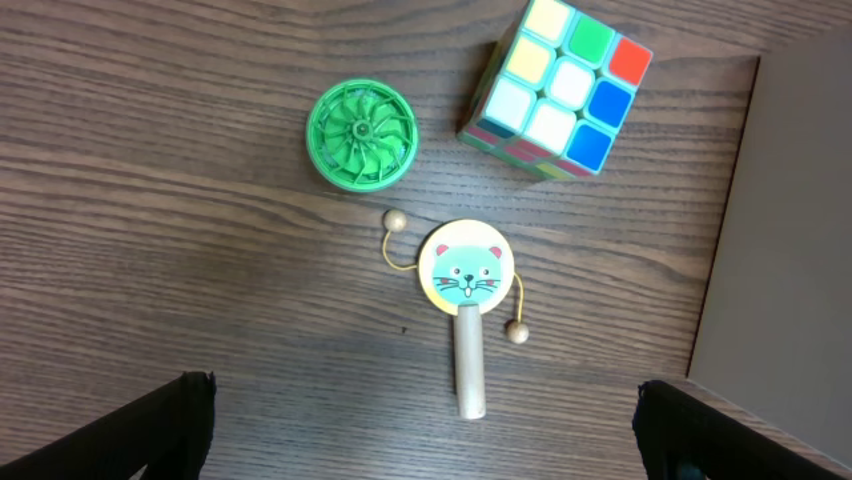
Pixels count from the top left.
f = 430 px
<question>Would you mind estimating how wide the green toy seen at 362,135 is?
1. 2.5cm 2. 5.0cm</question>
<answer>2. 5.0cm</answer>
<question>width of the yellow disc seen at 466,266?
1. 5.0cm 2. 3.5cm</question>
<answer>1. 5.0cm</answer>
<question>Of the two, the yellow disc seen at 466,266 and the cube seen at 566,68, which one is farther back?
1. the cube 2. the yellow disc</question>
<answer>2. the yellow disc</answer>
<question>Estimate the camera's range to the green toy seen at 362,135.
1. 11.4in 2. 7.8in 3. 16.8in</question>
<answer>2. 7.8in</answer>
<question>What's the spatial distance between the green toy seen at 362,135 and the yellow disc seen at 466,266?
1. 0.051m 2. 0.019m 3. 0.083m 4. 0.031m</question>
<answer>3. 0.083m</answer>
